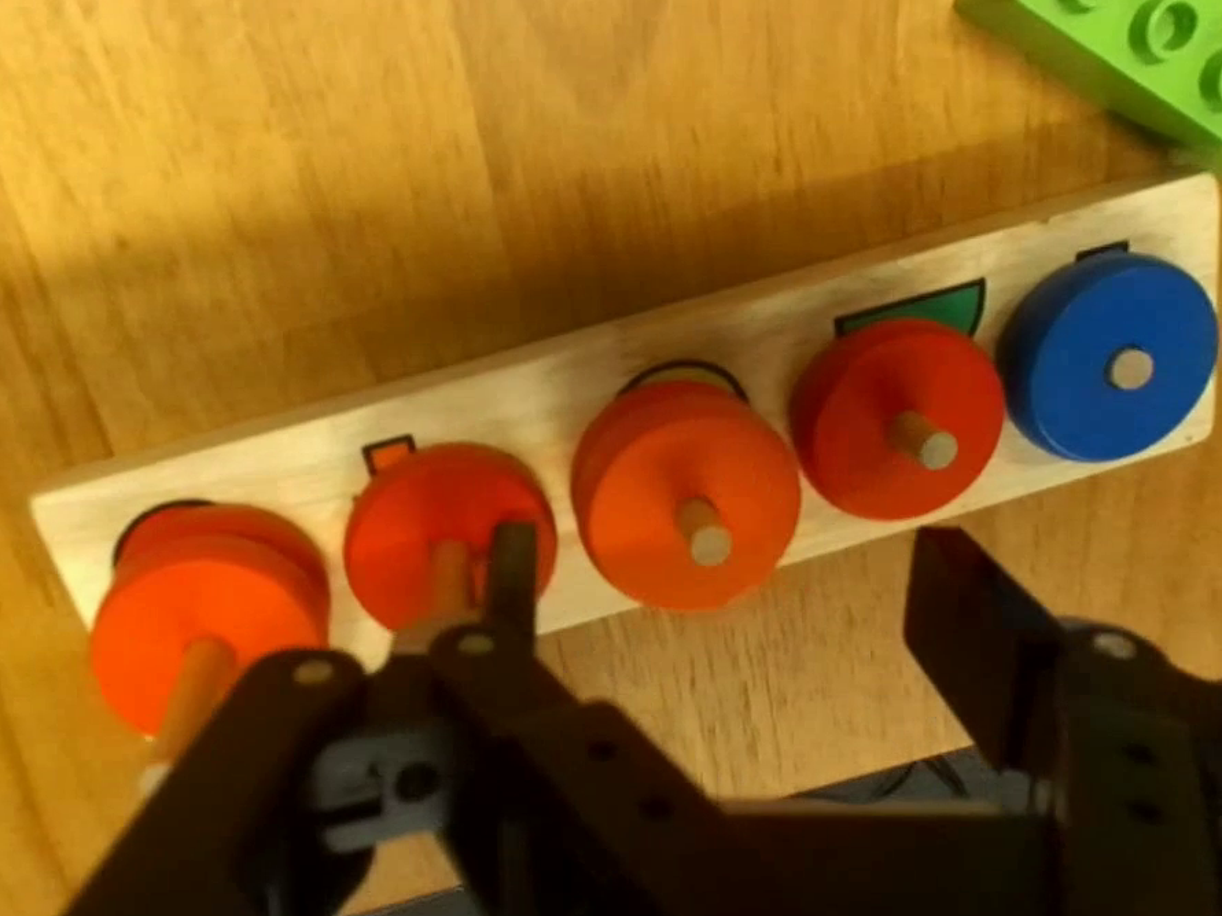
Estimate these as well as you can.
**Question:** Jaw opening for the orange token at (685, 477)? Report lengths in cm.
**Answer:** 3.6 cm.

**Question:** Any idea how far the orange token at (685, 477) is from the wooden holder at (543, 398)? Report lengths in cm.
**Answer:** 2.9 cm.

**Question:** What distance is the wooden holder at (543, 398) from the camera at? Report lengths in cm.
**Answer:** 17.1 cm.

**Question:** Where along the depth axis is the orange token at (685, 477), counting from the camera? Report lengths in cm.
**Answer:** 15.8 cm.

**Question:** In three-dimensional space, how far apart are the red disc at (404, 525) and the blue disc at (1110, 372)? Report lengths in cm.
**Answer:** 11.9 cm.

